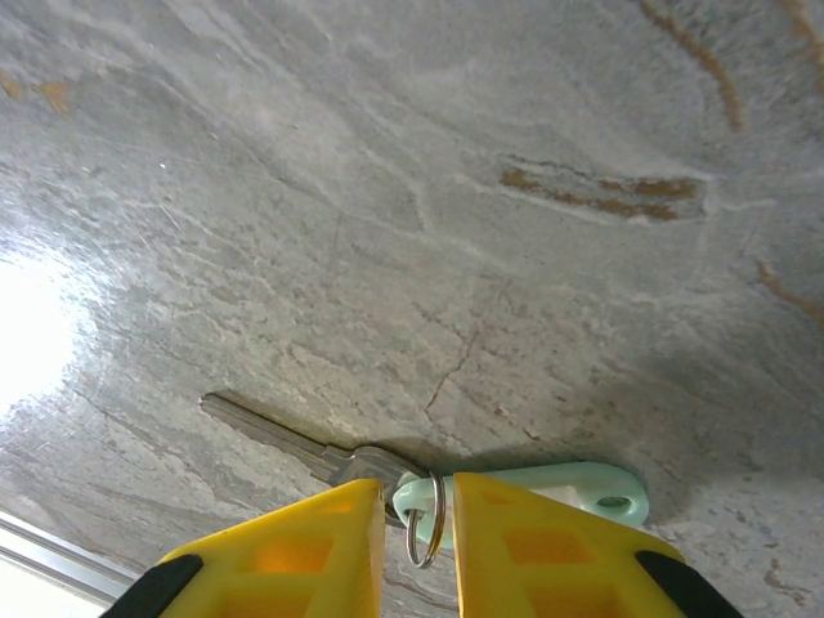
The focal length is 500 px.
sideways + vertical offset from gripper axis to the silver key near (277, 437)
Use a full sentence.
In the wrist camera view, aligning the jaws with the silver key near (277, 437) takes a move of 3.0cm to the left and 0.3cm up.
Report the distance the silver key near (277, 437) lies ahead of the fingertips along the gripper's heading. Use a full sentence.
To be level with the silver key near (277, 437), the gripper must still advance 1.5cm.
